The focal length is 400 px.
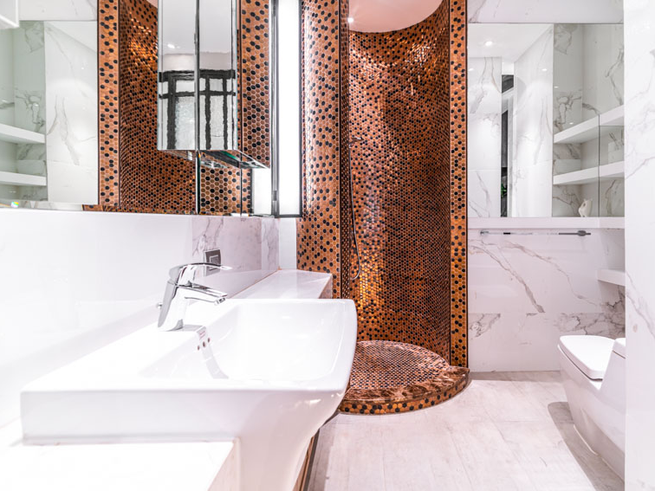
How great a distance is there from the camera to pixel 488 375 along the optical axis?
3.00 meters

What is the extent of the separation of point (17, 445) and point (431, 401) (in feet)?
7.58

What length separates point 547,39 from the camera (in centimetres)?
298

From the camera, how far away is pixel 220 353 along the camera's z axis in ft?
3.34

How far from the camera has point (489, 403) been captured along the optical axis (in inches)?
99.7

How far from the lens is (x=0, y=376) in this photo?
575 millimetres

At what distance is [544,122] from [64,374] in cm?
326

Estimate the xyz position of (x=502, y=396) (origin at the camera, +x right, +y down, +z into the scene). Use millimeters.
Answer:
(1116, 967, 2635)

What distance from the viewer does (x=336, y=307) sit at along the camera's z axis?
3.93ft

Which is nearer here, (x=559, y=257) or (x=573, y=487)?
(x=573, y=487)

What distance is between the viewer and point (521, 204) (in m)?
3.02

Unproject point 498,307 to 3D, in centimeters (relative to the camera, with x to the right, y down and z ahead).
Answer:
(127, 46, 306)

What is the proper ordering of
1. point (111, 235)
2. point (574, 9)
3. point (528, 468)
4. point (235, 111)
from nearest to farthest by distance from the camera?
point (111, 235), point (235, 111), point (528, 468), point (574, 9)

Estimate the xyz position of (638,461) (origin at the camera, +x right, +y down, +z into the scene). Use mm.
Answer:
(893, 620, 1196)

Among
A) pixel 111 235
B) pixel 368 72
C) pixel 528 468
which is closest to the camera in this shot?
pixel 111 235

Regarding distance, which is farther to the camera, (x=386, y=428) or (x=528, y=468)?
(x=386, y=428)

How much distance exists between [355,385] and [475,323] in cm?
107

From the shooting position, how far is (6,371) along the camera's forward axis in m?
0.59

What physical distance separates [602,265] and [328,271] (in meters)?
2.09

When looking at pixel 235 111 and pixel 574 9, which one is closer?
pixel 235 111

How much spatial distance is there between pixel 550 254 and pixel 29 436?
3.23 metres

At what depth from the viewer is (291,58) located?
7.77 ft

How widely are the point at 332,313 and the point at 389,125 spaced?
2697mm
